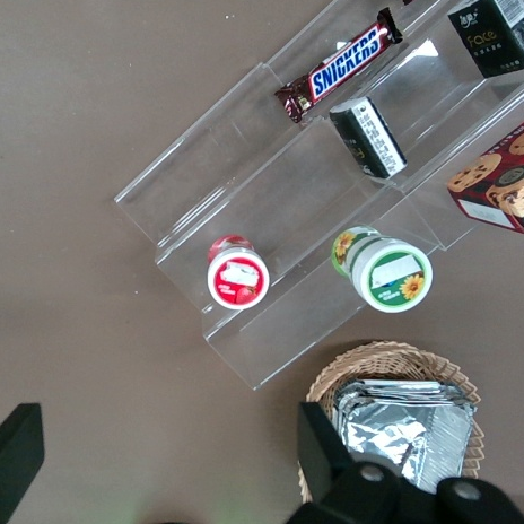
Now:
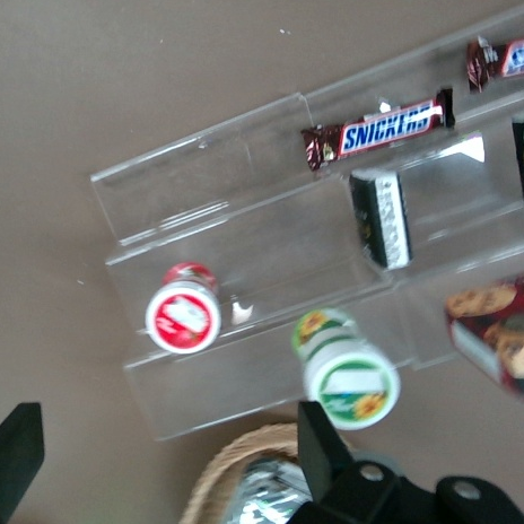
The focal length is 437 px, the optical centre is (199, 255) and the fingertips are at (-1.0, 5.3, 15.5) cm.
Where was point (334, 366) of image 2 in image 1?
[372, 265]
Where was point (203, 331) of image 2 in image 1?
[258, 283]
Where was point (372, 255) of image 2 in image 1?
[372, 172]
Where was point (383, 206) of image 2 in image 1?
[366, 126]
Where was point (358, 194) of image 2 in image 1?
[342, 126]
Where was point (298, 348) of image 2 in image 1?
[340, 266]
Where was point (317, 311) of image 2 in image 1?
[344, 232]
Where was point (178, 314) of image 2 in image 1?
[234, 276]
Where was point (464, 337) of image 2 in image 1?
[472, 203]
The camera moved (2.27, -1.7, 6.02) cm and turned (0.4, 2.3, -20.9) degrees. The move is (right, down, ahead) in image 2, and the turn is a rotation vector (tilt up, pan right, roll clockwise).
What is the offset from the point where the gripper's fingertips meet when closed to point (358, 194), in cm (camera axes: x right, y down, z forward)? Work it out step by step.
Same point in image 1: (342, 126)
Lens distortion: small
Without the rotation = (342, 126) rotated by (-0.4, -2.3, 20.9) degrees = (358, 186)
Parallax in y = 186 - 194 = -8 px, too small to triangulate
Depth: about 35.9 cm
Right of the camera = (x - centre x) * depth / focal length = (358 - 199) * 35.9 / 437 = 13.1 cm
Down from the camera = (y - centre y) * depth / focal length = (194 - 255) * 35.9 / 437 = -5.0 cm
From the fingertips = (right, down, depth) - fingertips = (13.1, -5.0, 35.9) - (-1.0, 5.3, 15.5) = (14.1, -10.3, 20.4) cm
Would closing now pinch that exact spot? no
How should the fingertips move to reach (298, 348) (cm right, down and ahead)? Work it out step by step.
Same point in image 1: (340, 266)
Lens distortion: small
Without the rotation = (340, 266) rotated by (-0.4, -2.3, 20.9) degrees = (308, 315)
Parallax in y = 315 - 348 = -33 px
Pixels from centre = 315 - 255 = 60 px
Depth = (focal length * move down - pixels from centre * move ahead) / parallax = (437 * (-1.7) - 60 * 6.02) / (-33) = (-742.9 - 361.2) / (-33) = -1104.1 / (-33) = 33.5 cm
Right of the camera = (x - centre x) * depth / focal length = (298 - 199) * 33.5 / 437 = 7.6 cm
Down from the camera = (y - centre y) * depth / focal length = (348 - 255) * 33.5 / 437 = 7.1 cm
From the fingertips = (right, down, depth) - fingertips = (7.6, 7.1, 33.5) - (-1.0, 5.3, 15.5) = (8.6, 1.8, 18.0) cm
Would closing now pinch that exact spot? no
